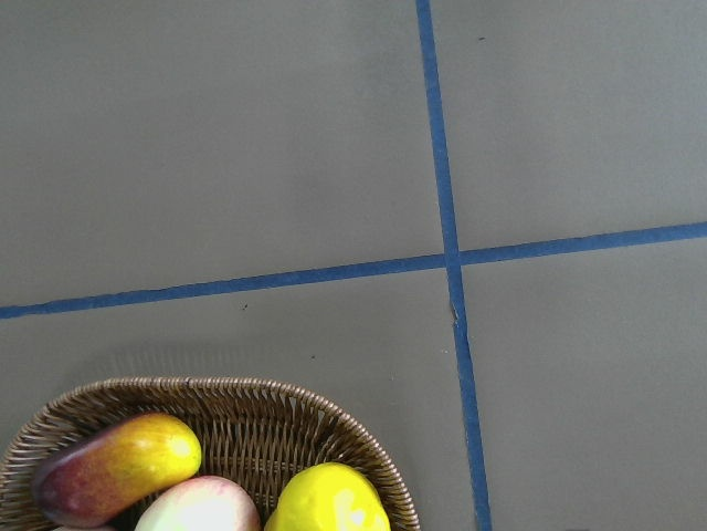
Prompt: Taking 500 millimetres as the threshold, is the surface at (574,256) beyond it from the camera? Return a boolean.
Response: False

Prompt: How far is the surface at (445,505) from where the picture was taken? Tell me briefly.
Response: Somewhere near 359 millimetres.

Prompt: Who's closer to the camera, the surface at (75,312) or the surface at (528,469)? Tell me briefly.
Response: the surface at (528,469)

